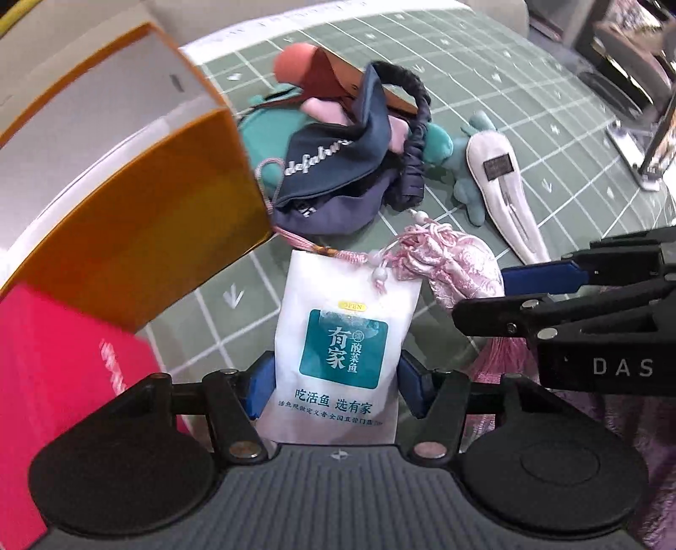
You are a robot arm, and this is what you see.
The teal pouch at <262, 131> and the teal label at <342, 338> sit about 170 mm from each other.
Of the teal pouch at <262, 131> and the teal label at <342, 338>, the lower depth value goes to the teal label.
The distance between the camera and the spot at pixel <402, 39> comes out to 325 mm.
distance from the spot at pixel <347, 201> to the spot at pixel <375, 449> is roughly 155 mm
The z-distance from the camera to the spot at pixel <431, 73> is 294 mm.
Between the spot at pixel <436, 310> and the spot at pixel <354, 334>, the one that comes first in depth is the spot at pixel <354, 334>.
